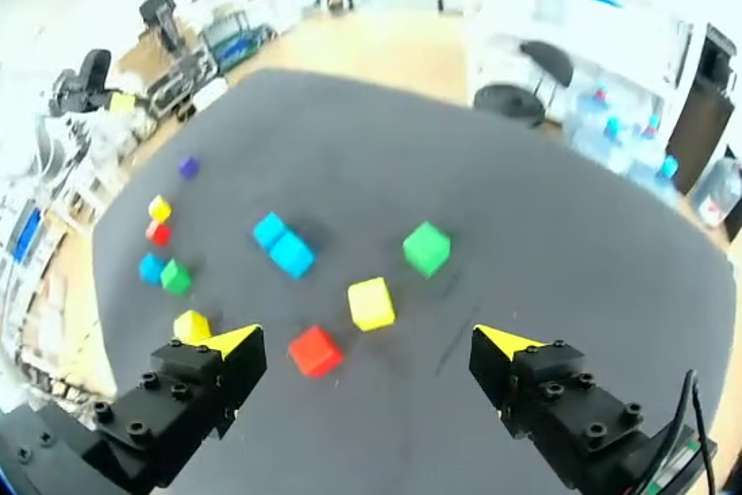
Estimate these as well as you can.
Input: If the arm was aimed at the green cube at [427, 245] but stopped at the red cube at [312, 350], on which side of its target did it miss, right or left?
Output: Left.
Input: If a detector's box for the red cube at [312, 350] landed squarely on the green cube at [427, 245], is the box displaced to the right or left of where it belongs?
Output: Right.
